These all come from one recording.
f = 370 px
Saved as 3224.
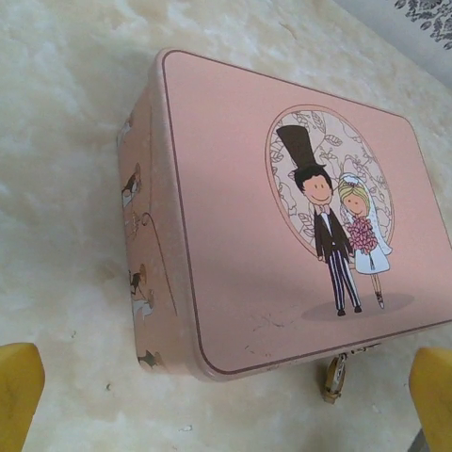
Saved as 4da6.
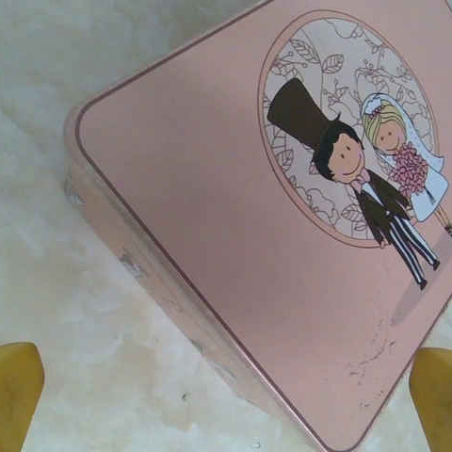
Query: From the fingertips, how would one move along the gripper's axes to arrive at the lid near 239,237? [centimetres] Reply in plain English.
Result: It needs 0.5 centimeters to the right, 0.5 centimeters up and 6.2 centimeters forward.
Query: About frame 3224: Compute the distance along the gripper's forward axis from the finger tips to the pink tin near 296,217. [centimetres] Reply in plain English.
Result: The pink tin near 296,217: 12.8 centimeters.
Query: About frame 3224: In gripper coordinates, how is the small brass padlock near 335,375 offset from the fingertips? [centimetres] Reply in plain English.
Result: Approximately 8.3 centimeters to the right, 15.0 centimeters down and 13.3 centimeters forward.
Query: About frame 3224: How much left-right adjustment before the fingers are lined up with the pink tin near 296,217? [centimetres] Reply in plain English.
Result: Around 4.0 centimeters to the right.
